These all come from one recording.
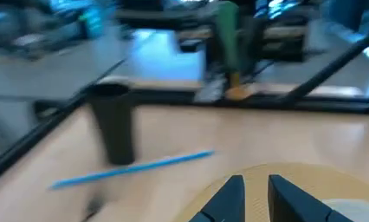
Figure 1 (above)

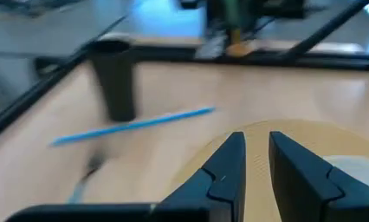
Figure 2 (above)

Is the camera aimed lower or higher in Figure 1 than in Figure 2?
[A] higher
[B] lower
A
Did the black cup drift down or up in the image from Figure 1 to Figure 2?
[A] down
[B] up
B
